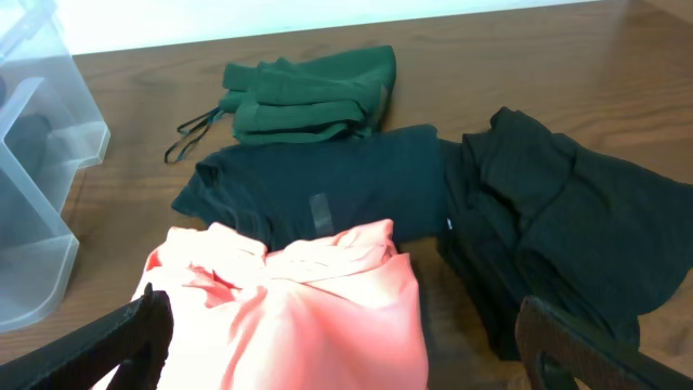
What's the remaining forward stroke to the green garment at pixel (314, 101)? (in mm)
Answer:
234 mm
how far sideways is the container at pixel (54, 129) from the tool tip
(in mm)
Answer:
left by 271 mm
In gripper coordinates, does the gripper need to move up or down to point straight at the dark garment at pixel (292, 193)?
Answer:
down
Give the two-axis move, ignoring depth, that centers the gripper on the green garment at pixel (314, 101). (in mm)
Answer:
left by 26 mm; up by 18 mm
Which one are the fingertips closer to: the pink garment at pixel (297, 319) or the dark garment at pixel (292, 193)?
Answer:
the pink garment
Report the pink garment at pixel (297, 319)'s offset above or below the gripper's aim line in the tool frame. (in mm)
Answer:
down by 71 mm
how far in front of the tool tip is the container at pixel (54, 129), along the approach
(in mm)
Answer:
246 mm
